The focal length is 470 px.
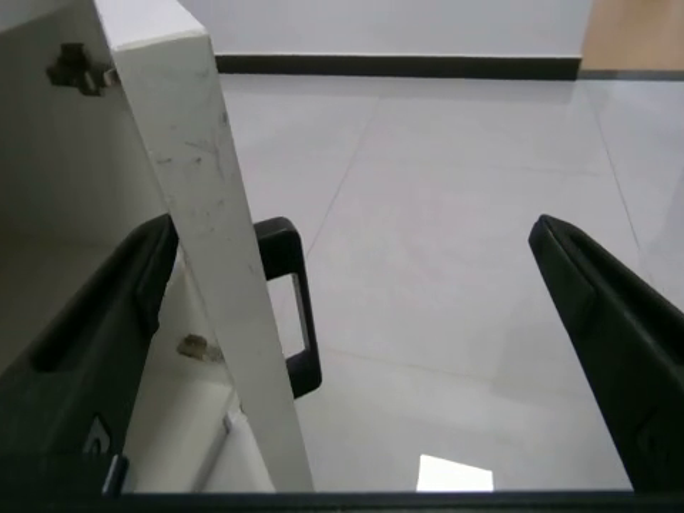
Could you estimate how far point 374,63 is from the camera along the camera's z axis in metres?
1.600

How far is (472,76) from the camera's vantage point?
159.0 centimetres

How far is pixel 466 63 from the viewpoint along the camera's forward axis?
5.133ft

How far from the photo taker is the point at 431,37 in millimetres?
1542

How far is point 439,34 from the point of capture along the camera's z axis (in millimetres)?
1530

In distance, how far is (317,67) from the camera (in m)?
1.592

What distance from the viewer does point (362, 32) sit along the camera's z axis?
1.569m

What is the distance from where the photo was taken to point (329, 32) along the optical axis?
1.578m
